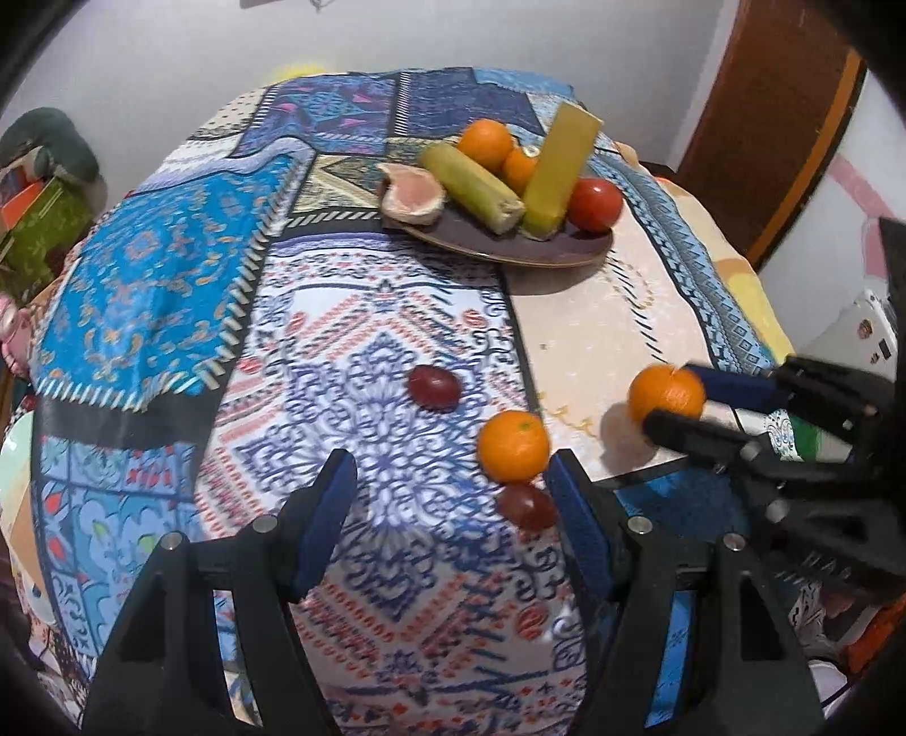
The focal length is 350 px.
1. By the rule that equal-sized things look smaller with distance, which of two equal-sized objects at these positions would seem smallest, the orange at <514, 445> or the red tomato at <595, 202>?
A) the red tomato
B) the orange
A) the red tomato
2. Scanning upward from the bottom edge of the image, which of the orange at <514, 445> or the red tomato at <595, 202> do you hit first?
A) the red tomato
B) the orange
B) the orange
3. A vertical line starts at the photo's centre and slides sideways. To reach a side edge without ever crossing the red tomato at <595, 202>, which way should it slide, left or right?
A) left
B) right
A) left
